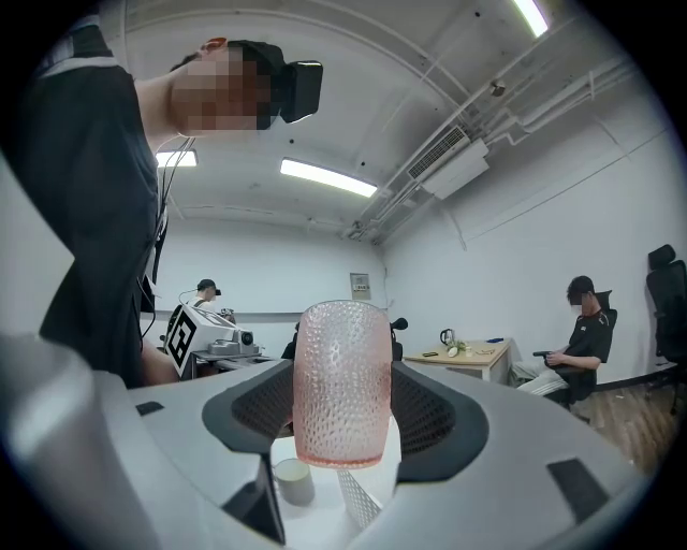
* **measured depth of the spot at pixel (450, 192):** 1.97 m
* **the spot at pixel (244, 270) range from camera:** 2.42 m
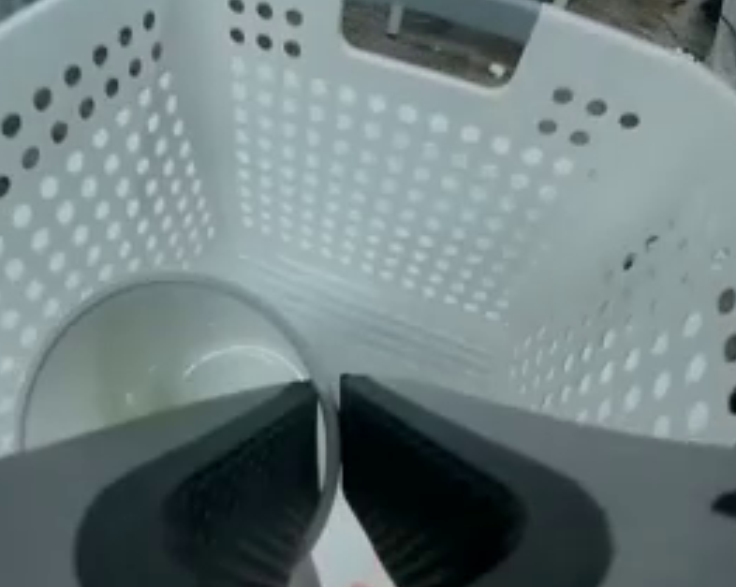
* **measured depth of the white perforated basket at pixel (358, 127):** 0.19 m
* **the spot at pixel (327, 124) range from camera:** 0.20 m
